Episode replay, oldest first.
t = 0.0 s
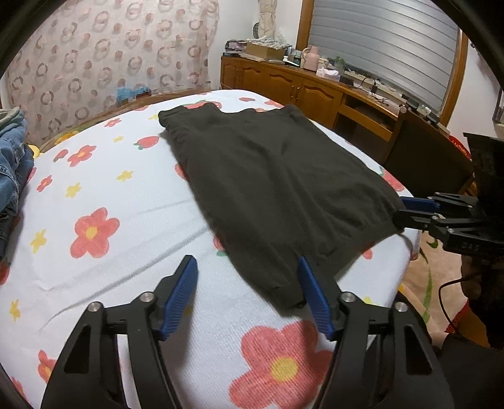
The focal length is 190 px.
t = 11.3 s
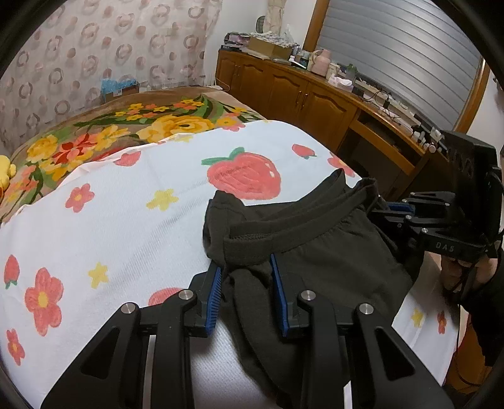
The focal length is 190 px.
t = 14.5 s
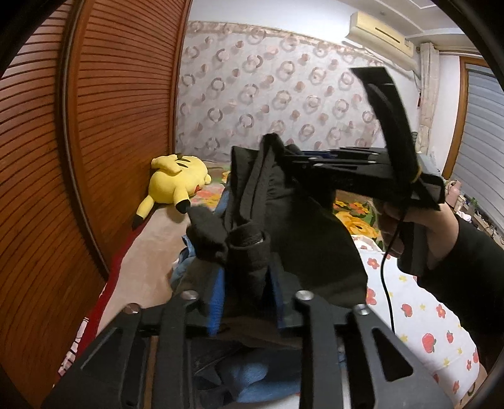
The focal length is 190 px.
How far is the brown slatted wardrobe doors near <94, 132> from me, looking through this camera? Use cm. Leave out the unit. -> 39.1
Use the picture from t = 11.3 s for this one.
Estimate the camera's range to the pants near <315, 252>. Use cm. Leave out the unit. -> 13.3
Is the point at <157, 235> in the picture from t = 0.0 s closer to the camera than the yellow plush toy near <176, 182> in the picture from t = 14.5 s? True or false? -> true
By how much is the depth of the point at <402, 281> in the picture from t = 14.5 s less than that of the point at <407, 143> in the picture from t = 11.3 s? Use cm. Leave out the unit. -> 44.7
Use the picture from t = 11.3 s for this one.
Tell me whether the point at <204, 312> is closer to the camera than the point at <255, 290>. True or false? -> true
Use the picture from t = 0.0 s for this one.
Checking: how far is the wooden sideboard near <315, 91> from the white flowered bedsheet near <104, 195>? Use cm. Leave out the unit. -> 136.7
